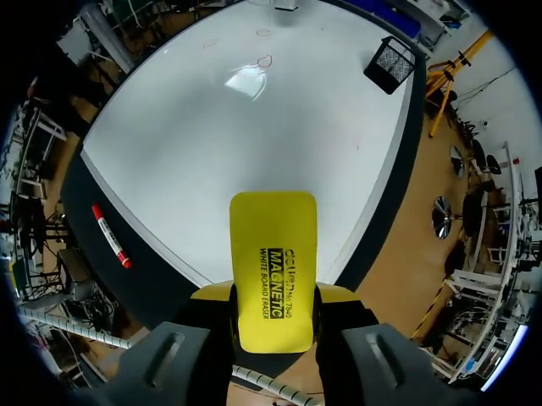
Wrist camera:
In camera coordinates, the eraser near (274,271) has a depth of 90 mm.
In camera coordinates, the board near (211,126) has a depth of 225 mm.
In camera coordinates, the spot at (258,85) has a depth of 234 mm.
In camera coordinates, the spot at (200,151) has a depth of 221 mm.
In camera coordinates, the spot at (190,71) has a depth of 234 mm.
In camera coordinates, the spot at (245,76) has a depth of 235 mm.
